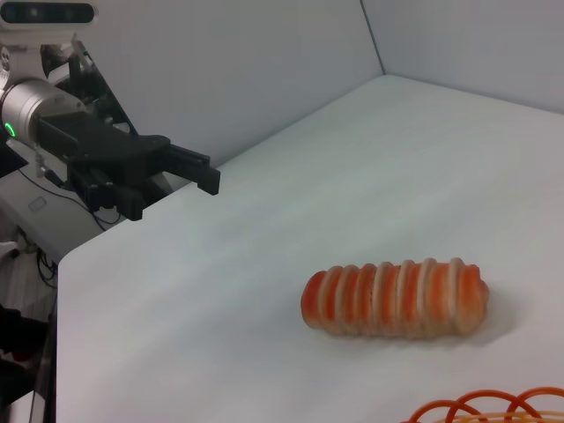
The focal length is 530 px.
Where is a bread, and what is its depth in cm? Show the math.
Location: (394, 297)
Opposite edges: (301, 299), (488, 299)
Apparent size = 488 - 301 = 187 px
Physical size: about 14.5 cm
Distance = focal length * physical size / apparent size = 530 * 14.5 / 187 = 41.1 cm
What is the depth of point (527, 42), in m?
0.573
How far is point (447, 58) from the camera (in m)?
0.718
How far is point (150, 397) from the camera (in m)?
0.476
